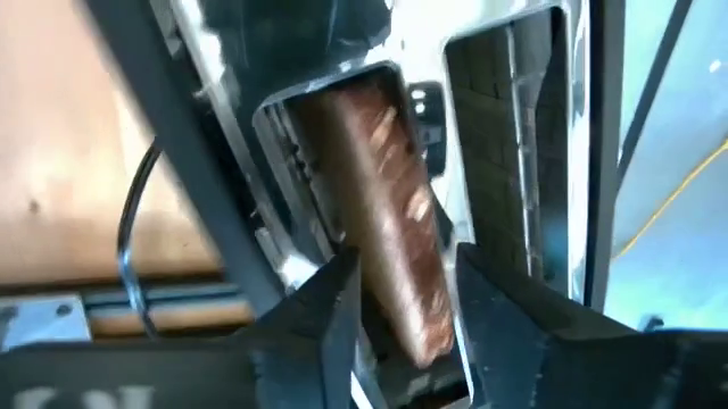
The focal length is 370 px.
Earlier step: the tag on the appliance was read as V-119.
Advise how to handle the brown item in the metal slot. Grip it gently and lift along the slot.
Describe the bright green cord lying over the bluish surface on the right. The cord on the bluish surface is yellow, not green.
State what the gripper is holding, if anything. The gripper doesn't appear to be holding anything; its dark fingers are apart, with the brown item in the slot between them.
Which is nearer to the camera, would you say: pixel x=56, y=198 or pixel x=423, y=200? Should be pixel x=423, y=200.
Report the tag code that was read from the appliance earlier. V-119
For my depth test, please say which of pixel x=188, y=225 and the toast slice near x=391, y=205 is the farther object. I think pixel x=188, y=225.
